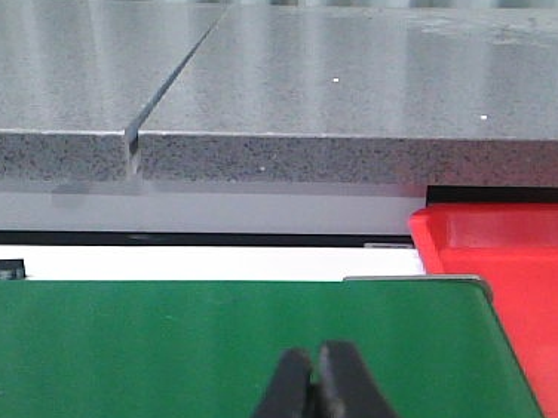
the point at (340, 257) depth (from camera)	54 cm.
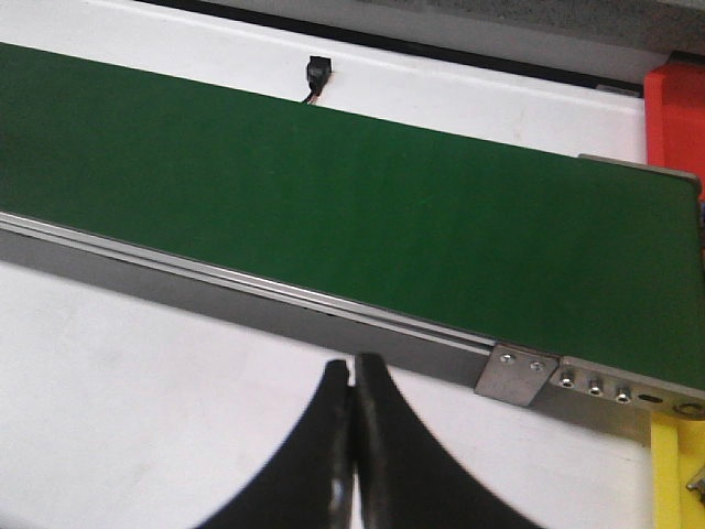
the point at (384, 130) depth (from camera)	37 cm.
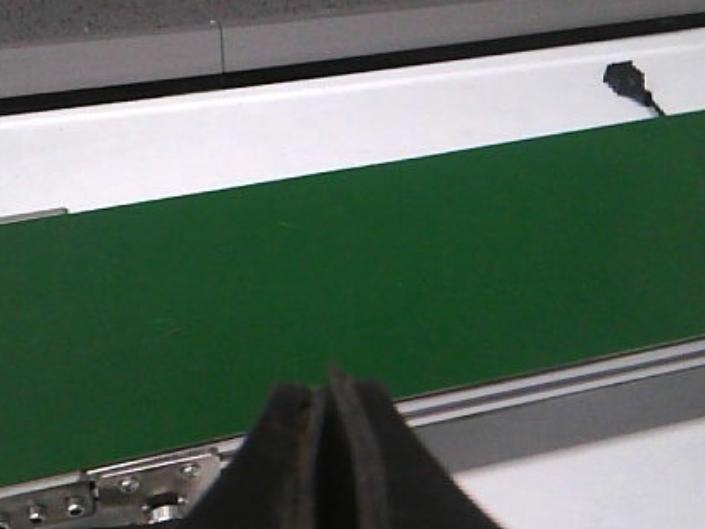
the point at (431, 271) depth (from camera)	42 cm.
